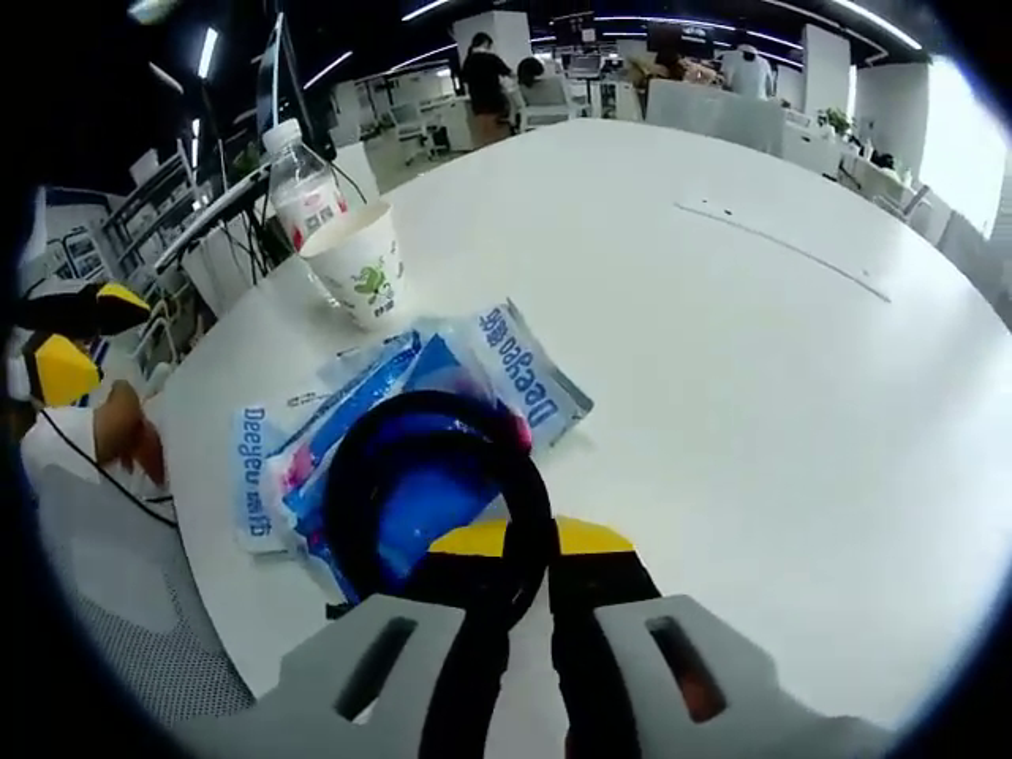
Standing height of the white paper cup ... 3 inches
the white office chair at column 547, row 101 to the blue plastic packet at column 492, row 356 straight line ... 113 inches
